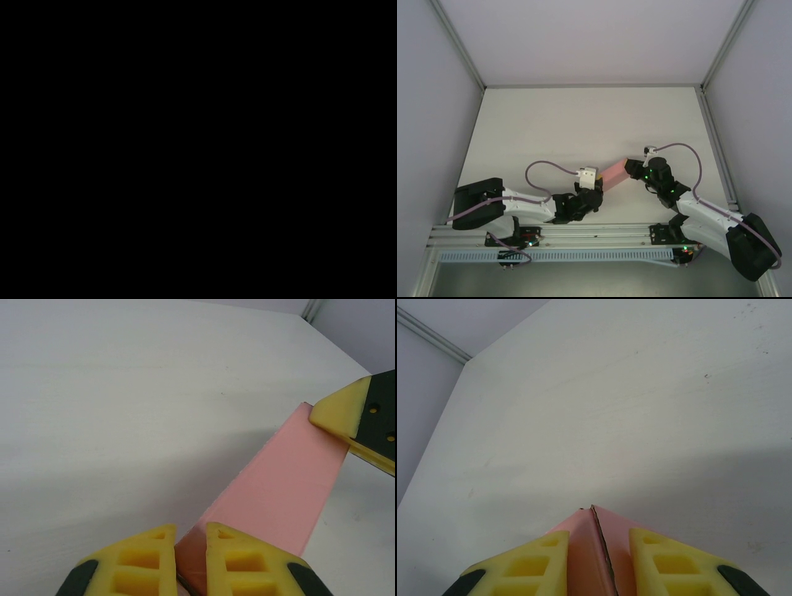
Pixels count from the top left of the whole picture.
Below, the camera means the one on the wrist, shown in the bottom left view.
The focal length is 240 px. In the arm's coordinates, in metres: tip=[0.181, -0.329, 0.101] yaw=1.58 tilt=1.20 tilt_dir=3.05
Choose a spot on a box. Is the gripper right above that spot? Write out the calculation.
Box: at (284, 484)
Spot straight below the gripper: (165, 590)
Error right in the image ≈ 0.047 m
Error up in the image ≈ 0.035 m
Image right, in the arm's axes = (cos(yaw), sin(yaw)) = (cos(1.58), sin(1.58)) = (-0.009, 1.000)
Image up, in the arm's axes = (-sin(yaw), cos(yaw)) = (-1.000, -0.009)
Move = error right * image right + error up * image up = 0.047 * (-0.009, 1.000) + 0.035 * (-1.000, -0.009) = (-0.035, 0.047) m
Goal = tip + move = (0.181, -0.329) + (-0.035, 0.047) = (0.146, -0.282) m
Length of the move = sqrt((-0.035)^2 + 0.047^2) = 0.059 m
Lined up (within 0.02 m)? 0.059 >= 0.02, so no
